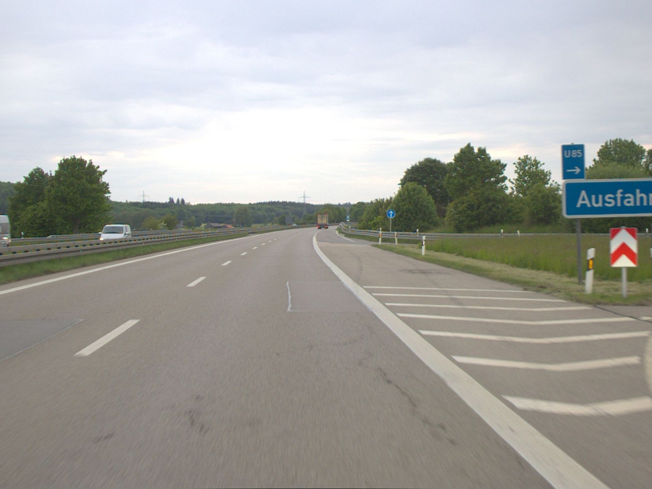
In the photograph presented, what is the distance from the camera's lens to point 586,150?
35940 mm

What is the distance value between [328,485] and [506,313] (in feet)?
51.0

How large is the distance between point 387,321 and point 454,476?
42.6ft

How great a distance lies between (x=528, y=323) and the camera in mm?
20943

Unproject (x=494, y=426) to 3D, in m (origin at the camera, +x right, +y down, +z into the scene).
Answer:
(1.25, 1.34, 10.40)

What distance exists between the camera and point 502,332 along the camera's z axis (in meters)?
19.1

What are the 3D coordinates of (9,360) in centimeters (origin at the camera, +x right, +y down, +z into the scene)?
(-341, 125, 1498)

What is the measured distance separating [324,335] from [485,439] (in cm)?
893

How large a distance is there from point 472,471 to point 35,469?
2.68 meters

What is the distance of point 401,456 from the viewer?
9.13 meters

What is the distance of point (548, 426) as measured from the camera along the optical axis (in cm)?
1039

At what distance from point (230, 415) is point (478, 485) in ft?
10.9

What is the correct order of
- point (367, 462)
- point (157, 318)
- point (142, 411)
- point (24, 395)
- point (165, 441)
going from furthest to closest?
point (157, 318) > point (24, 395) > point (142, 411) > point (165, 441) > point (367, 462)

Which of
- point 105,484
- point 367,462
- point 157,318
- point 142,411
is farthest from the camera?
point 157,318

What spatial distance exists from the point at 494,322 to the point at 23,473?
13543mm

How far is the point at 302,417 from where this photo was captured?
1087 cm

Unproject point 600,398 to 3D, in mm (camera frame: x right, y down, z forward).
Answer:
(2375, 1322, 12117)

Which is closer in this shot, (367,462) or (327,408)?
(367,462)

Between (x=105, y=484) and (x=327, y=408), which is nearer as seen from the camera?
(x=105, y=484)

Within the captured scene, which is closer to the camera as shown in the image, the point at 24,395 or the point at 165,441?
the point at 165,441

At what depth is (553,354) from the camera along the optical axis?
1616 cm

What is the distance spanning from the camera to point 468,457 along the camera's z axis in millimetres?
9131

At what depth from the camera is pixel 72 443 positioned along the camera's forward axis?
9608mm
